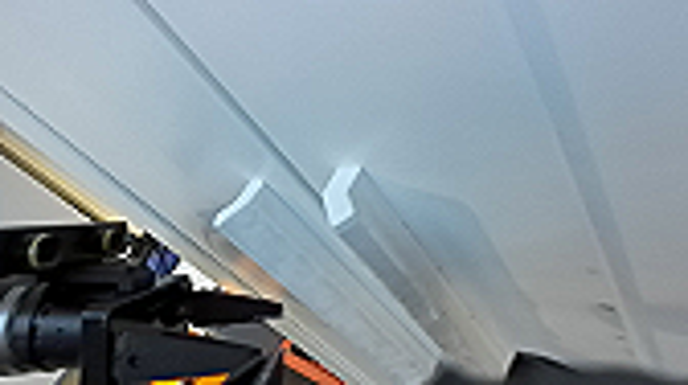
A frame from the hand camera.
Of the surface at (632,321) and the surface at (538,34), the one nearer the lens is the surface at (538,34).
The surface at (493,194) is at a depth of 116 millimeters.
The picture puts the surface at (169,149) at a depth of 227 millimeters.
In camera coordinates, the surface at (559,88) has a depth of 80 millimeters.
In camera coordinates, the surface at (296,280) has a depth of 209 millimeters.
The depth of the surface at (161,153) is 239 millimeters.
